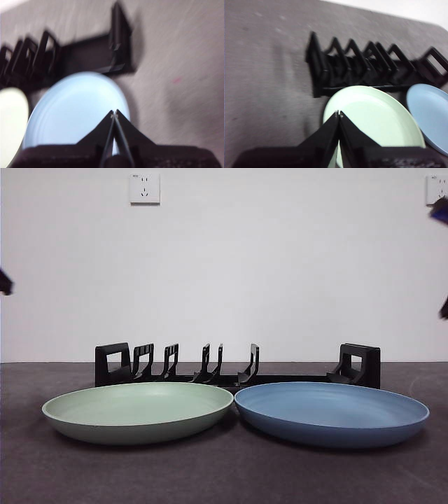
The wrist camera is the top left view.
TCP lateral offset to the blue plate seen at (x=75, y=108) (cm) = 8 left
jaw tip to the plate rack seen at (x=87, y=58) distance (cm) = 24
